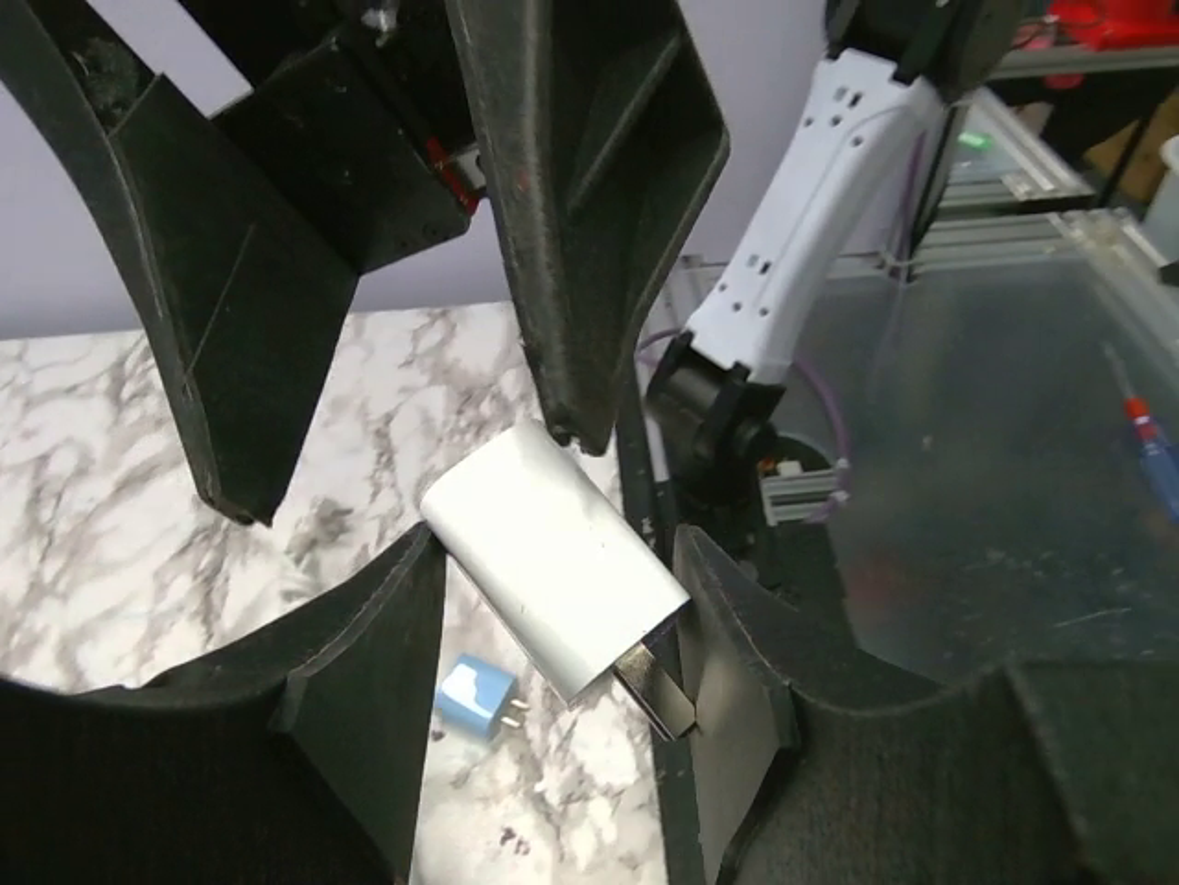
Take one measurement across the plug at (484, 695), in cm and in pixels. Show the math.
True span: about 4.3 cm
Endpoints: (467, 731), (498, 668)
Span in pixels = sqrt((498 - 467)^2 + (731 - 668)^2) = 70 px
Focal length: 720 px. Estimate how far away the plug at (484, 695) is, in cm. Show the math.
Depth = focal length * true span / span in pixels = 720 * 4.3 / 70 = 44.2 cm
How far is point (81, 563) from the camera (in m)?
0.573
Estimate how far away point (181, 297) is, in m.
0.142
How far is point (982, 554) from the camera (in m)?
0.547
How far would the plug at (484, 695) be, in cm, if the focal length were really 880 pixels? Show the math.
Depth = focal length * true span / span in pixels = 880 * 4.3 / 70 = 54.1 cm
